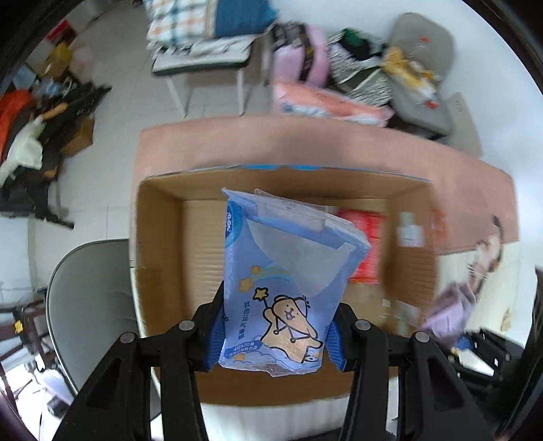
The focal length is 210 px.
Q1. Out of pixel (255,209) and pixel (369,268), which one is the farther away?
A1. pixel (369,268)

Q2. From where this photo was taken, how far away is pixel (228,358)?
A2. about 8.7 cm

Q3. If you stretched a string from pixel (228,358) straight to pixel (326,246), how long would it be?
A3. about 7.2 cm

